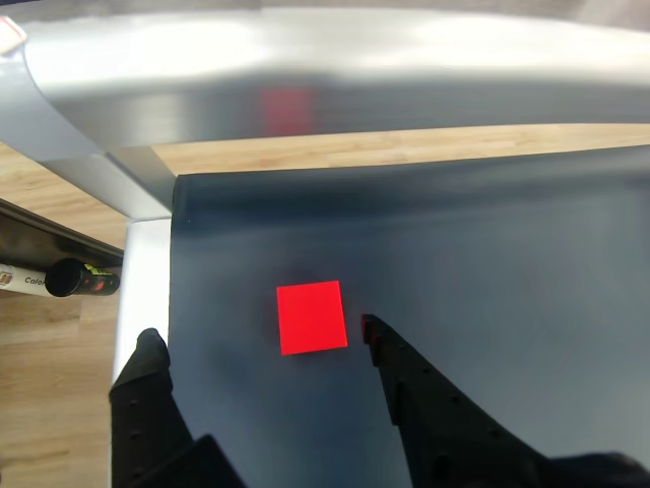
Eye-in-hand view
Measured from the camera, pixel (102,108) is 8.1 cm away.
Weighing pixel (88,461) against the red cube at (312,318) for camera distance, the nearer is the red cube at (312,318).
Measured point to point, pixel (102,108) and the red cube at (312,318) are 11.0 cm apart.
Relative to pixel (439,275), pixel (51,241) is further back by 47.4 cm.
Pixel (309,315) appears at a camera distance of 11.5 cm.
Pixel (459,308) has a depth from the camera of 15.2 cm.
